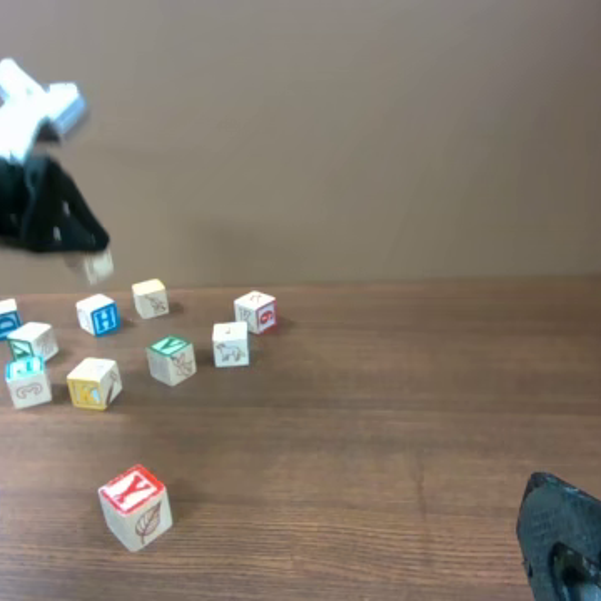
hand lateral shift for the pale letter cube at (x=136, y=506):
Left: 0.07 metres.
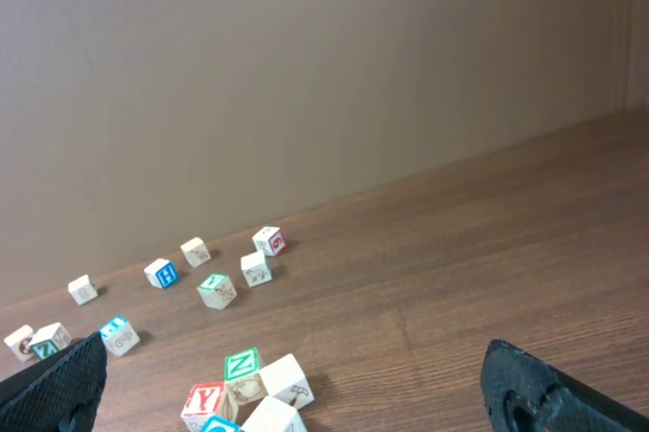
hand lateral shift for the blue-print cube at (x=120, y=337):
Left: 0.20 metres.
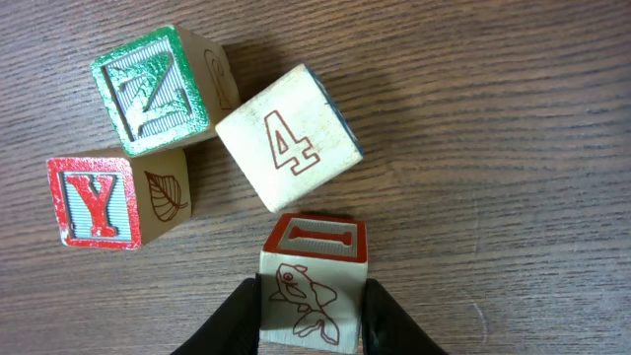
hand lateral shift for the green-print cube at (x=163, y=77):
Left: 0.04 metres.
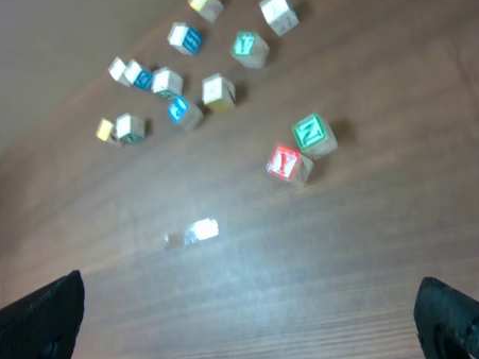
hand lateral shift for the green-printed cube at (x=312, y=132):
Right: 0.06 metres.
